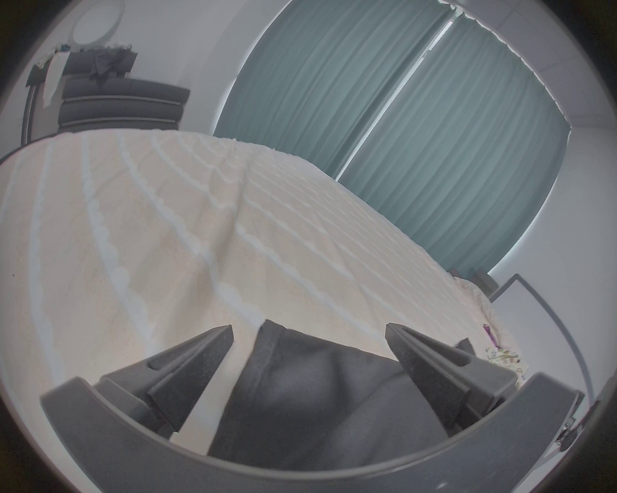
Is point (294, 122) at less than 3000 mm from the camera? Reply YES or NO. YES.
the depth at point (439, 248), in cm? Its depth is about 131.0 cm.
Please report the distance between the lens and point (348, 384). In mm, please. Depth: 112 mm.
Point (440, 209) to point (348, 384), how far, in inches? Roughly 62.8 in in a straight line.
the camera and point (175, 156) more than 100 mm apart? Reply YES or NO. YES.
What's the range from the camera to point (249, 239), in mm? Somewhere near 198 mm.
